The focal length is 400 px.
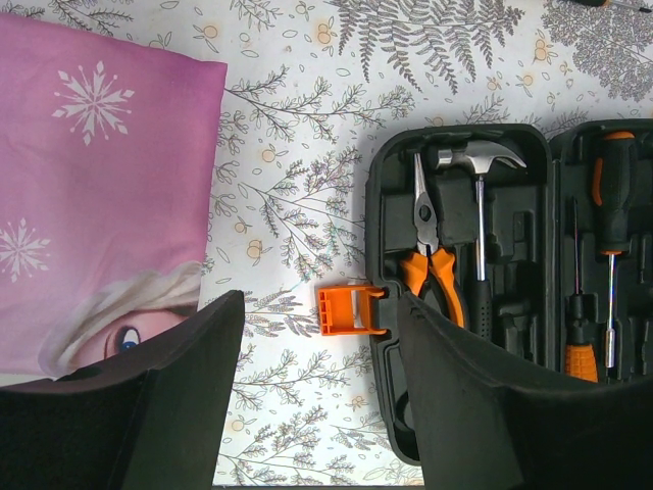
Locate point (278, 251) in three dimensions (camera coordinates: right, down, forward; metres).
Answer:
(-0.037, 0.001, 0.292)

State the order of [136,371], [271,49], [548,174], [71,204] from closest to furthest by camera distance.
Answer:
[136,371] < [71,204] < [271,49] < [548,174]

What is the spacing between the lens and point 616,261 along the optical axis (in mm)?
334

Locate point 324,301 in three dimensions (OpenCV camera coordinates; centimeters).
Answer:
(-0.3, 3.8, 29.6)

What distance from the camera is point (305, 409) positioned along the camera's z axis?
0.31m

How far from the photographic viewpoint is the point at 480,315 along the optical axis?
311mm

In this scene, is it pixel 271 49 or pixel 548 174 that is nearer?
pixel 271 49

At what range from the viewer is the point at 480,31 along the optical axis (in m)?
0.31

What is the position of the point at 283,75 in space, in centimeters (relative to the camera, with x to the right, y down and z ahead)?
(-3.2, -12.4, 27.9)

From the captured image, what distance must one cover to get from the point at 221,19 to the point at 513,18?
8.95 inches

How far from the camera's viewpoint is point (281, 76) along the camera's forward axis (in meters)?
0.28

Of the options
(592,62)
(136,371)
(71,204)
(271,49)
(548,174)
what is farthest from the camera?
(592,62)

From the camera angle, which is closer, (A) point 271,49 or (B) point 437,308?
(A) point 271,49

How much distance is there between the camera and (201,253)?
267 millimetres

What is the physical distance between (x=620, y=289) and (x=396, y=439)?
23.2 cm

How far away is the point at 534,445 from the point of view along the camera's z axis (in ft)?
0.19

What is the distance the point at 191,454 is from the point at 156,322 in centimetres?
17.4

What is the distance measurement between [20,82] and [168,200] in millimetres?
95

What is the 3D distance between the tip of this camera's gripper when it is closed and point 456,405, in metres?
0.07

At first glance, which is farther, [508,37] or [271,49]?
[508,37]

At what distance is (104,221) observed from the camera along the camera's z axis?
228 mm

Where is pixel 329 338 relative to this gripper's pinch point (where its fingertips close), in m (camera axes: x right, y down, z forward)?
(0.004, 0.049, 0.159)

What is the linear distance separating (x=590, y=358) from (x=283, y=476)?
27.0 centimetres

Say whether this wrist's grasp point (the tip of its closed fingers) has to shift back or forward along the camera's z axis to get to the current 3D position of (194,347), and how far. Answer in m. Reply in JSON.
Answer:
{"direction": "back", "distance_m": 0.055}

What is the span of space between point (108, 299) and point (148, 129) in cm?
10.4

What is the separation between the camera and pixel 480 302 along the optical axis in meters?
0.31

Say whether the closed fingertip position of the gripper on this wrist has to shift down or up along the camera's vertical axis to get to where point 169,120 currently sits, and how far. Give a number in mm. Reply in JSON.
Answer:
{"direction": "up", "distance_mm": 94}
